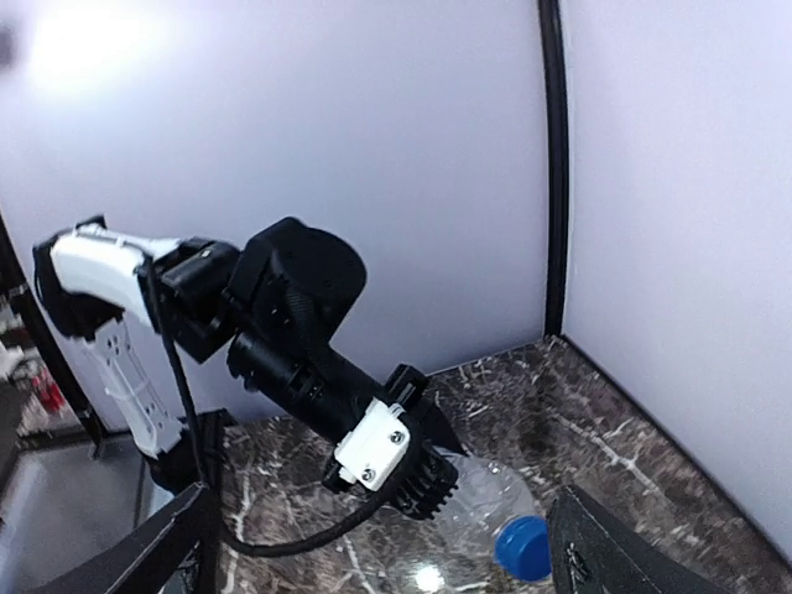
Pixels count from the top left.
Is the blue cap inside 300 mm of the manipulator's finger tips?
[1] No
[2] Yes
[2] Yes
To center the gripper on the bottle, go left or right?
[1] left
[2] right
[2] right
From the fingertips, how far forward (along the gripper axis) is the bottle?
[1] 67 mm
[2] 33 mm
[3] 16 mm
[1] 67 mm
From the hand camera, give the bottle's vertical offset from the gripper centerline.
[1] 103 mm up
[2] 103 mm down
[2] 103 mm down
